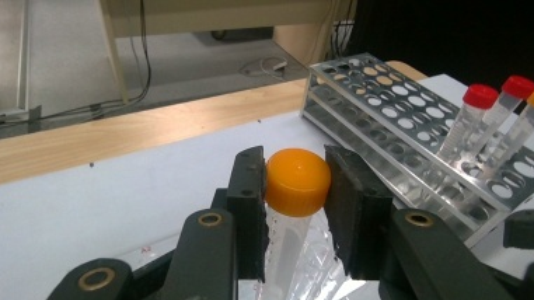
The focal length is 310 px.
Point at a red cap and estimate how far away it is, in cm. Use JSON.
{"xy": [481, 96], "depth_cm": 22.6}
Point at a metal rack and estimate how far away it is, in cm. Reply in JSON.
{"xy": [384, 115], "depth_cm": 30.3}
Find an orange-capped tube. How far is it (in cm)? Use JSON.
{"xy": [299, 178], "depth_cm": 9.5}
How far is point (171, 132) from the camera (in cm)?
39.3
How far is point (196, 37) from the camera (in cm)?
225.7
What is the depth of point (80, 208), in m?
0.273
